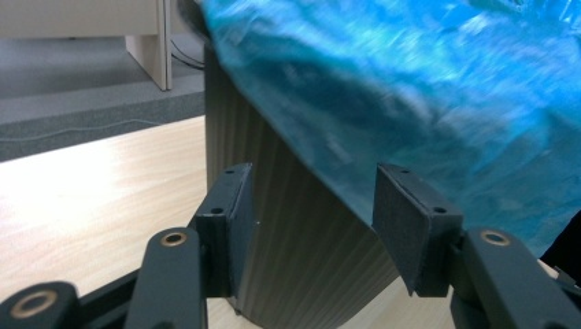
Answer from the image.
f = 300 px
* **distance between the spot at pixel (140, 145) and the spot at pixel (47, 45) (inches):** 75.6
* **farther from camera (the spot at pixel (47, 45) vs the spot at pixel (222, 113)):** spot at pixel (47, 45)
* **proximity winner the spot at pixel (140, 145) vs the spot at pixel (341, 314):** spot at pixel (341, 314)
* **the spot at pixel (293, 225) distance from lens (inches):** 6.8
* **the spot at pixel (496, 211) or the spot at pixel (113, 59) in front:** spot at pixel (496, 211)
